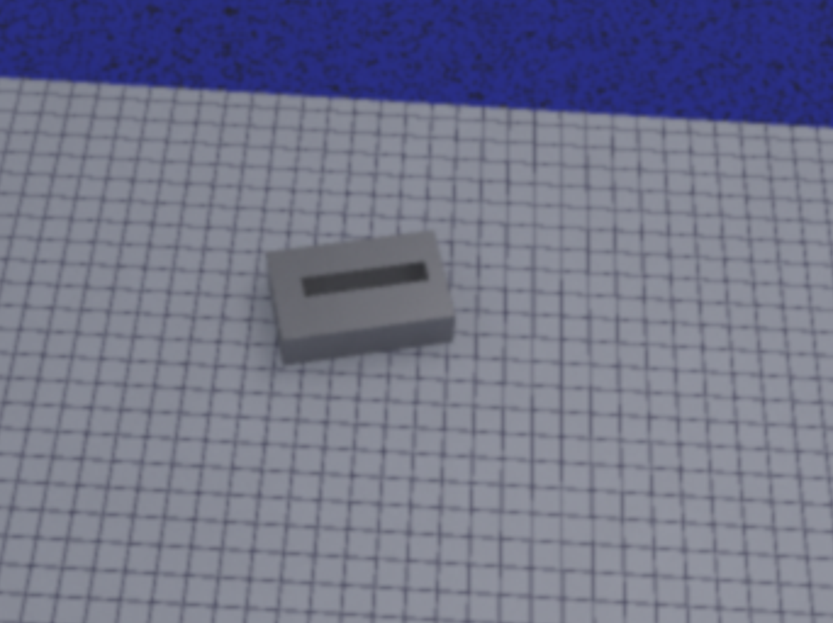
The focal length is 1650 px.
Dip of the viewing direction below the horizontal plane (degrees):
55°
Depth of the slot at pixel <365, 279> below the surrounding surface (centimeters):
1.9 cm
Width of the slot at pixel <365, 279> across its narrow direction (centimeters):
1.5 cm
